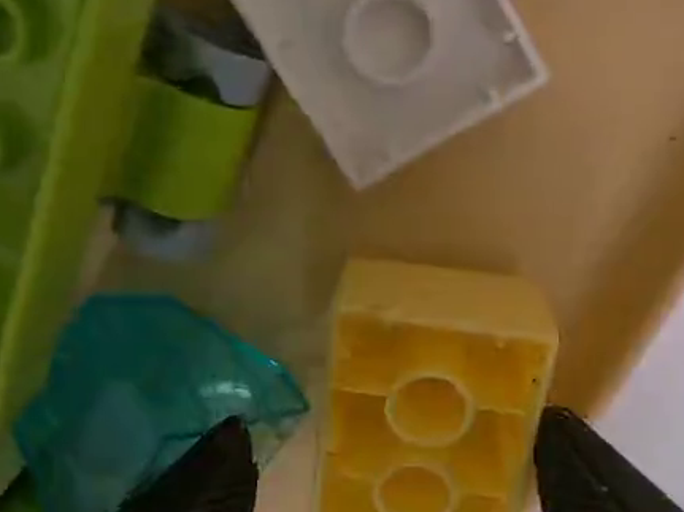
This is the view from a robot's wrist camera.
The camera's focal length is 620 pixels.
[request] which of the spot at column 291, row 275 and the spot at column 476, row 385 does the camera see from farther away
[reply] The spot at column 291, row 275 lies farther out.
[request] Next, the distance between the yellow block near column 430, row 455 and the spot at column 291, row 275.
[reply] Just about 39mm.
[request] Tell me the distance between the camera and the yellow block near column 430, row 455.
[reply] It's 94mm away.
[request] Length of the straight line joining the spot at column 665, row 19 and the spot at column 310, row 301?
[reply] roughly 75mm
